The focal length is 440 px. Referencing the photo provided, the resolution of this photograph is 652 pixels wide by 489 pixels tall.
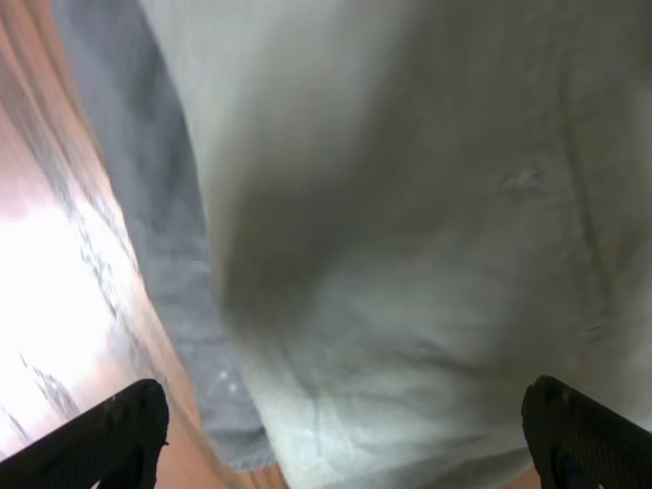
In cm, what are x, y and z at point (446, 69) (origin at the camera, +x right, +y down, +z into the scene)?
(5.2, -7.5, 18.8)

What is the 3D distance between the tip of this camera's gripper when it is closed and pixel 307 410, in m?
0.146

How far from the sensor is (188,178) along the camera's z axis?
19.7cm

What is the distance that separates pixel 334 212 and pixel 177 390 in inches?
4.69

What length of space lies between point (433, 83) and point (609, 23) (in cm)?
8.5

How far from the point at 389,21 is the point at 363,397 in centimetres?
17.9

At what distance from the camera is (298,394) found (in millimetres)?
227

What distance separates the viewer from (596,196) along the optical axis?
213 mm

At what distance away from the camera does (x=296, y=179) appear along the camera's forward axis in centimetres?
19.7

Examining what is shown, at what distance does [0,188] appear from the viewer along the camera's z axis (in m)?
0.184

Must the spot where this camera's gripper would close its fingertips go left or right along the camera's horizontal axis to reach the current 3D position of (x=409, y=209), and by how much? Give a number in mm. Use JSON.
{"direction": "right", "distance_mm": 36}

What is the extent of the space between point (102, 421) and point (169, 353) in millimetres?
148

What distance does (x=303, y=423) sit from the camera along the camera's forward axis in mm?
232

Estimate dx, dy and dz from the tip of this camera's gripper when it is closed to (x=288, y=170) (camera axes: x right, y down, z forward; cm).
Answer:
(-2.0, -6.7, 10.1)

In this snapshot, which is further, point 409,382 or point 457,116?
point 409,382

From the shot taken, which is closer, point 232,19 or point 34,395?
point 232,19

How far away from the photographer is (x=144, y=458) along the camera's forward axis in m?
0.092

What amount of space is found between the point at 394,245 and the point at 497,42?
10.0 cm

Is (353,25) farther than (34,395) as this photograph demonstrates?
No

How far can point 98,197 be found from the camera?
0.634ft

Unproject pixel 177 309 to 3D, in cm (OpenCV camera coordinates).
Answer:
(-7.0, 3.1, 21.2)

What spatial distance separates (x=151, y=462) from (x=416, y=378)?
164 mm

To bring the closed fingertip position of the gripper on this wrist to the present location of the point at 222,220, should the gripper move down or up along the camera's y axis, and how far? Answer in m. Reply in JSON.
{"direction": "up", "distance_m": 0.045}

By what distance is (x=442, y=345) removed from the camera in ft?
0.747

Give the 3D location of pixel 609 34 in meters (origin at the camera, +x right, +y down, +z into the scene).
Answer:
(0.127, -0.094, 0.191)
